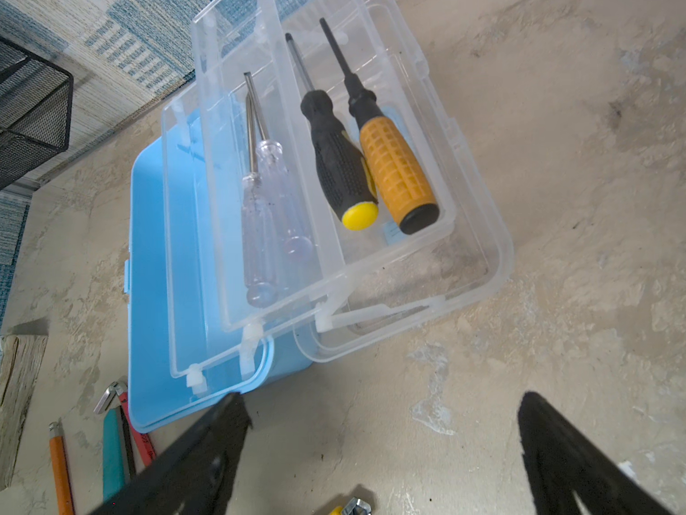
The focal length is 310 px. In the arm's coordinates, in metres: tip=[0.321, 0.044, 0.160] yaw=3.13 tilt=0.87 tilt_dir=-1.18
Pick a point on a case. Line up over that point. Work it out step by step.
Case: pixel (146, 263)
Going straight down, the gripper lands at: (465, 375)
Error right in the image ≈ -0.295 m
Error up in the image ≈ 0.097 m
Image right, in the arm's axes = (cos(yaw), sin(yaw)) = (cos(3.13), sin(3.13)) = (-1.000, 0.012)
Image up, in the arm's axes = (-sin(yaw), cos(yaw)) = (-0.012, -1.000)
Move = error right · image right + error up · image up = -0.295 · (-1.000, 0.012) + 0.097 · (-0.012, -1.000) = (0.294, -0.101) m
Goal = tip + move = (0.321, 0.044) + (0.294, -0.101) = (0.615, -0.057) m
Length of the move = √(0.294² + (-0.101)²) = 0.311 m
Lined up before moving (within 0.02 m)? 0.311 ≥ 0.02, so no
